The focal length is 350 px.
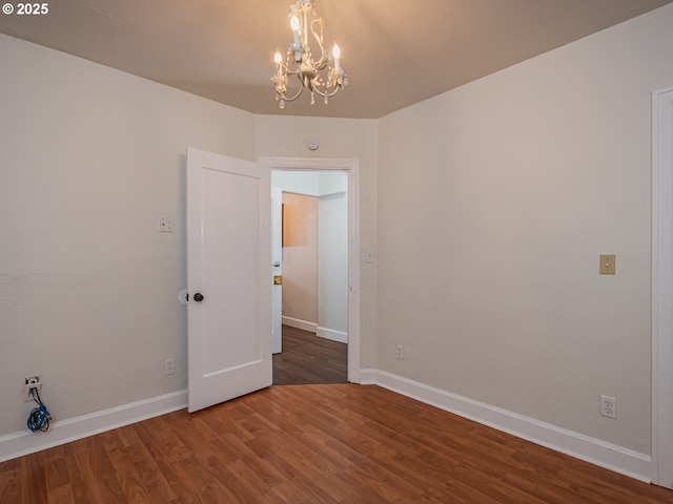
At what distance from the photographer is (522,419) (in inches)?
95.0

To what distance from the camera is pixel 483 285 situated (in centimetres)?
265

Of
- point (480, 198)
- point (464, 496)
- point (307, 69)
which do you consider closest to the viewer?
point (307, 69)

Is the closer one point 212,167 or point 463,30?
point 463,30

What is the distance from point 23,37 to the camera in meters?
2.15

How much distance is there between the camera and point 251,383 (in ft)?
10.3

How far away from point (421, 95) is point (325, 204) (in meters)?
2.68

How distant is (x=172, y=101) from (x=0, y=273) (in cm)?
167

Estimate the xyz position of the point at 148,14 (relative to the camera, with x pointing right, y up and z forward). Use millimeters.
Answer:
(-1018, 1292, 1914)

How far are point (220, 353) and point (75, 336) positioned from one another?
1.00 m

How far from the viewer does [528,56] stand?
234 cm

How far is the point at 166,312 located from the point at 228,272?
1.85ft

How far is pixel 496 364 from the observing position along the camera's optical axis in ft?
8.42

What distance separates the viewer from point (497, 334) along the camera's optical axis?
2564 millimetres

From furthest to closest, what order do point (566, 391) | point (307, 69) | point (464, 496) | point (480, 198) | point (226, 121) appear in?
point (226, 121) > point (480, 198) > point (566, 391) > point (464, 496) > point (307, 69)

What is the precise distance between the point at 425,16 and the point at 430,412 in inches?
107

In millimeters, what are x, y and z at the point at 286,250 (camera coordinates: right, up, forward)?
(-864, 27, 6105)

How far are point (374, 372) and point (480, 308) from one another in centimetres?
125

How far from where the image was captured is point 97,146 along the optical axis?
2457 mm

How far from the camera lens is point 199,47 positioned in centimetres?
224

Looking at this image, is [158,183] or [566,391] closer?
[566,391]

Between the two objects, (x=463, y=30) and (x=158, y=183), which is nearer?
(x=463, y=30)

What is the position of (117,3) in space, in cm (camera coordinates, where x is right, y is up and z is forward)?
(-114, 129, 183)
